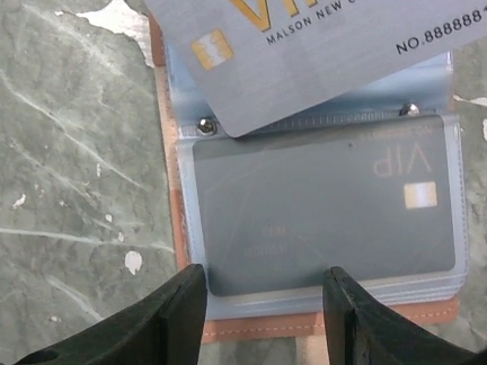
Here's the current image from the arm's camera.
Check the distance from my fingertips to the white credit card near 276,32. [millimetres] about 74mm
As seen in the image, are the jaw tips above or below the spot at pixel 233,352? above
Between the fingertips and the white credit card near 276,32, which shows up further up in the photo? the white credit card near 276,32
